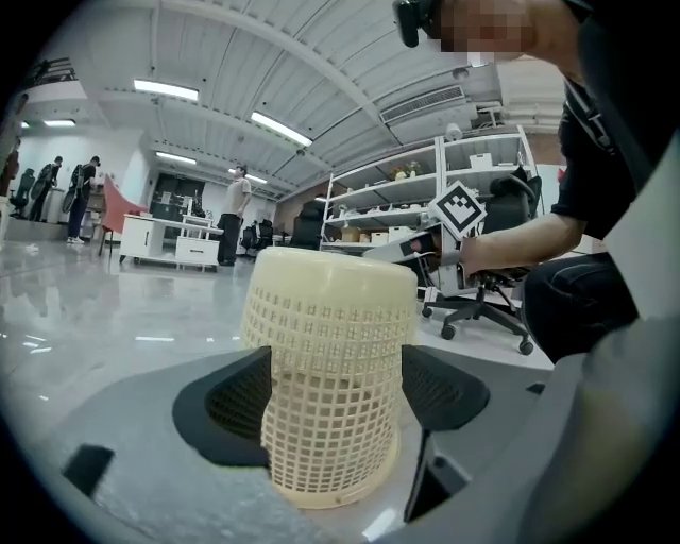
Q1. Relative to the camera, is point (371, 179) farther off than point (328, 227)?
A1. Nope

Q2. Relative to the camera, is point (313, 186) farther off than point (456, 249)?
A2. Yep

Q3. Relative to the camera, is point (368, 244) farther off than point (245, 243)?
A3. Nope

Q4. the depth at point (441, 185)?
A4. Approximately 1.50 m

